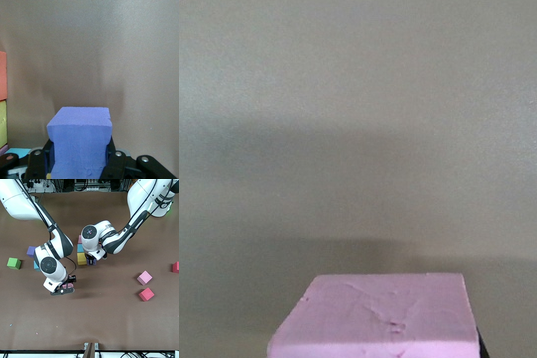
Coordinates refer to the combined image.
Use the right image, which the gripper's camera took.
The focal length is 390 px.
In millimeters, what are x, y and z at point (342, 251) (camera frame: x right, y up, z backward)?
(-9, -44, -237)

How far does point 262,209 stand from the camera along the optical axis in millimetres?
244

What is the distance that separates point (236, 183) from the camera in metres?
0.25

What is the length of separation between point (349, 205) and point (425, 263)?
0.06 m

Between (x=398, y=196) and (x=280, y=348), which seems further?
(x=398, y=196)

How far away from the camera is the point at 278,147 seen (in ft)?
0.78

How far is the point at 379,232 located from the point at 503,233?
7.4 cm

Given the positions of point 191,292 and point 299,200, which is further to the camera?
point 191,292

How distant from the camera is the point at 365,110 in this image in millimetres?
225

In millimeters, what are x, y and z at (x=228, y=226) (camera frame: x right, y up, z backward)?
(-80, -30, -250)

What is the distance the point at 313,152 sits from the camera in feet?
0.77

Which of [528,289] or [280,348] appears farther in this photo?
[528,289]

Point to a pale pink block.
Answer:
(375, 347)

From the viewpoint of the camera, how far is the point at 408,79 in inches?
8.59

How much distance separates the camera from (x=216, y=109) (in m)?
0.24

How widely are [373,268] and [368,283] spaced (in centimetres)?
8.9

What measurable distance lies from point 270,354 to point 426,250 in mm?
132

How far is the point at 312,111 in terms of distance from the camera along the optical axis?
231mm
